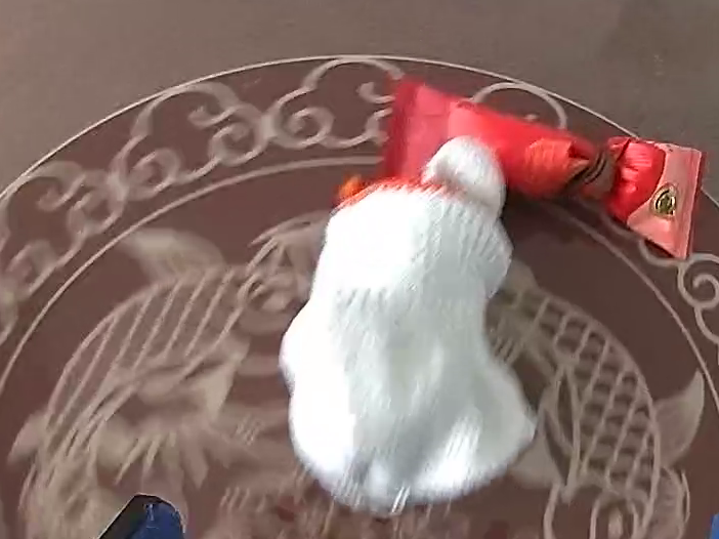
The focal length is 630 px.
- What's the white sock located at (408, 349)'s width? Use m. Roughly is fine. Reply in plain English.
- Side to side, the width of the white sock located at (408, 349) is about 0.05 m.
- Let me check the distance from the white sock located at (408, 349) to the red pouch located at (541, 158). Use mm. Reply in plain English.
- Measured in 3D, the distance from the white sock located at (408, 349) to the red pouch located at (541, 158) is 83 mm.
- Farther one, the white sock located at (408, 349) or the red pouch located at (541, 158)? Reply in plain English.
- When the white sock located at (408, 349) and the red pouch located at (541, 158) are compared by camera distance, the farther is the red pouch.
